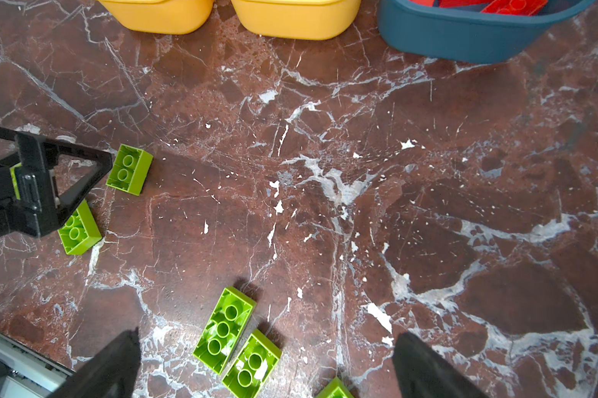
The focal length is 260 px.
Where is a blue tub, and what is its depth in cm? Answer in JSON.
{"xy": [465, 35], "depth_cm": 22.6}
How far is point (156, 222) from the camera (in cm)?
30.0
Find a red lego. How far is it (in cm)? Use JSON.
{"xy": [522, 1], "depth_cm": 24.3}
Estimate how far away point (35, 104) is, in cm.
37.3
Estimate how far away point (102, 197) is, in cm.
32.1
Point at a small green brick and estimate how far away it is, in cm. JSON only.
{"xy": [128, 174], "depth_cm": 29.4}
